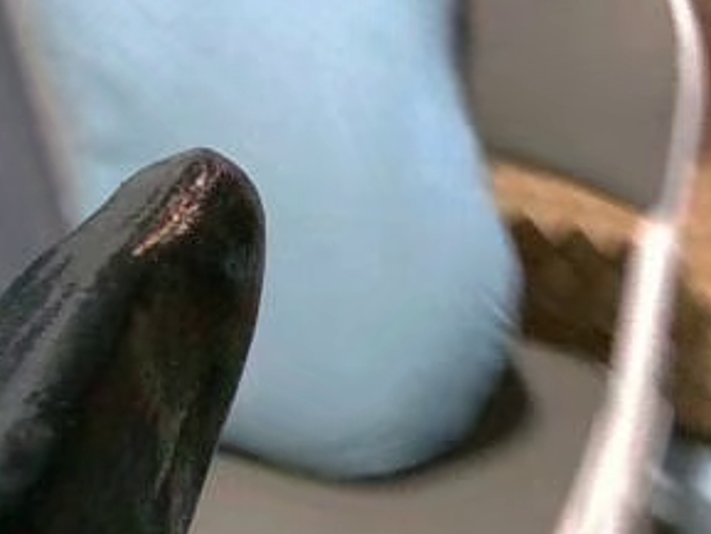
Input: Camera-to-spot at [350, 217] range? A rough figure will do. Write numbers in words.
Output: Twenty-four inches.
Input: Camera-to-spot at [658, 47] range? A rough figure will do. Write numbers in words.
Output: Twenty-three inches.
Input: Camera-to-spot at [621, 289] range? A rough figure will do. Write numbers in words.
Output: Twenty-seven inches.
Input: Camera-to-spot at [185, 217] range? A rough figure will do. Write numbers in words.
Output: Three inches.
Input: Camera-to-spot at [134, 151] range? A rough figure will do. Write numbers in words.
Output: Twenty-six inches.
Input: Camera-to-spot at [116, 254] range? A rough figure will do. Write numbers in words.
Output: Three inches.
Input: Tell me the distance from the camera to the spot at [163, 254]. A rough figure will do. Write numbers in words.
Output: Three inches.
